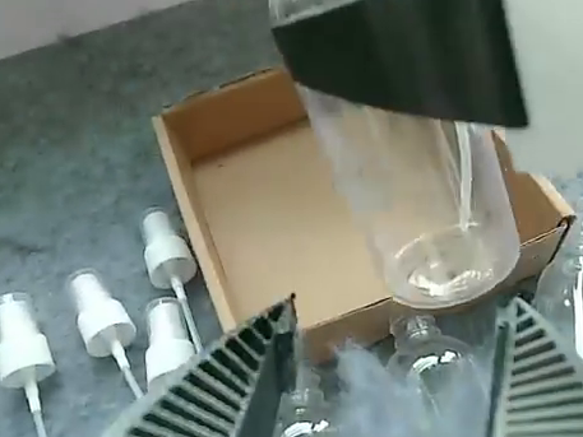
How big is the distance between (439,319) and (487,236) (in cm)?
13.6

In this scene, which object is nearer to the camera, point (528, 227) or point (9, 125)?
point (528, 227)

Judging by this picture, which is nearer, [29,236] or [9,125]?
[29,236]

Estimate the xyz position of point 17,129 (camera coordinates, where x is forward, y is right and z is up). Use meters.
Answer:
(0.385, -0.179, 0.058)

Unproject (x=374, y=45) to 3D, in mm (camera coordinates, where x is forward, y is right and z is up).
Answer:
(94, 13, 28)

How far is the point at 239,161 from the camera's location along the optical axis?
1.110ft

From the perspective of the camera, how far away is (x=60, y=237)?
325 millimetres

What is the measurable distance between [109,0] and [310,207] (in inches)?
9.46

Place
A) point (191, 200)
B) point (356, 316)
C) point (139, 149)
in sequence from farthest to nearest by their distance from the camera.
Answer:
point (139, 149)
point (191, 200)
point (356, 316)

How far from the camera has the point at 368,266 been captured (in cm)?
28.4

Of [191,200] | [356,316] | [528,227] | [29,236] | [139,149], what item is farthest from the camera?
[139,149]

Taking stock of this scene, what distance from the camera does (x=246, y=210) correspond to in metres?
0.316

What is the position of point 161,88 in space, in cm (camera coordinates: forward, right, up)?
(39.0, -8.7, 8.7)

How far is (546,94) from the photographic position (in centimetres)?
7.6

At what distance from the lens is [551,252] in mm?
257

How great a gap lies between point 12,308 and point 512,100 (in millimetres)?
261

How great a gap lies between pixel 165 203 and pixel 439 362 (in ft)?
0.571

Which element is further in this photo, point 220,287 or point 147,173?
point 147,173

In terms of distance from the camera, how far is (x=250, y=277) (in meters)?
0.290

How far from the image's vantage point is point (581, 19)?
0.067 m

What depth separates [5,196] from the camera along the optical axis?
350 mm

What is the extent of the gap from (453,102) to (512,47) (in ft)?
0.045

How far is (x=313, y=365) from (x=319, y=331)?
0.025 m
